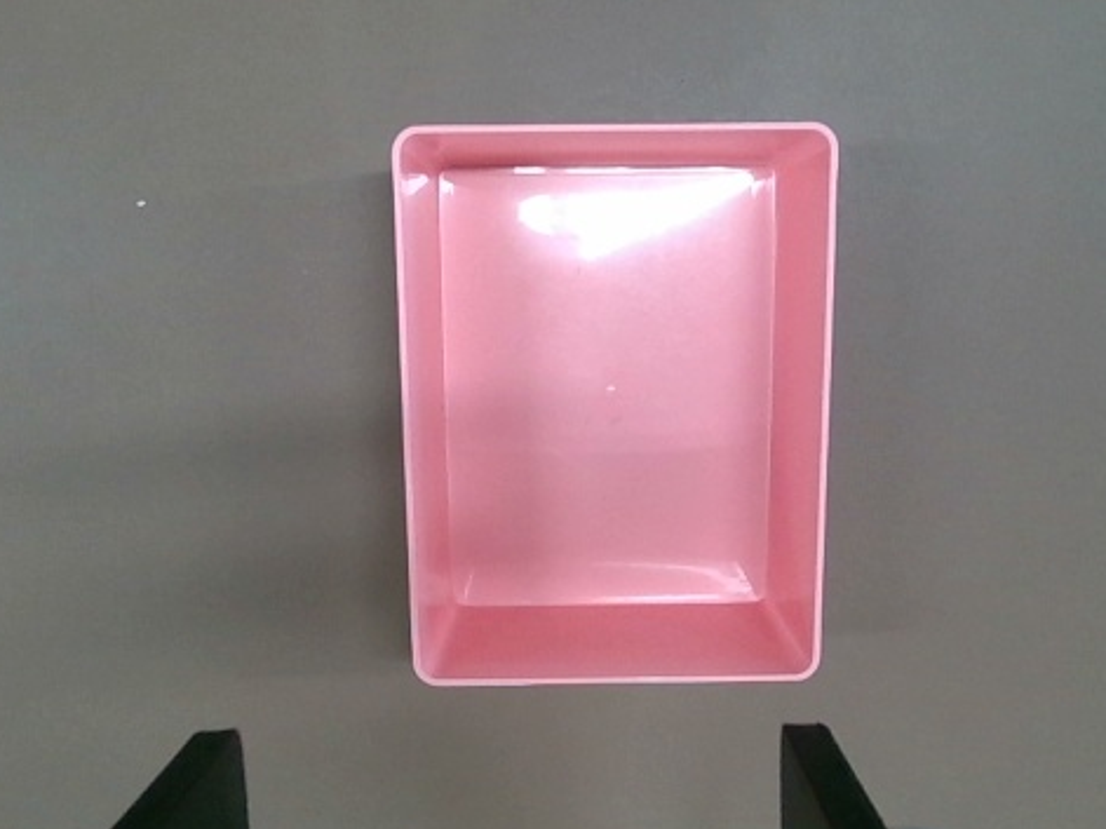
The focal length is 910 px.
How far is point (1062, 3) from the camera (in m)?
0.566
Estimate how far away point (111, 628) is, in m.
0.632
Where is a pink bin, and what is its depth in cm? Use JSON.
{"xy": [618, 287], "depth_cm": 59.7}
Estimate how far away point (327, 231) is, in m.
0.587
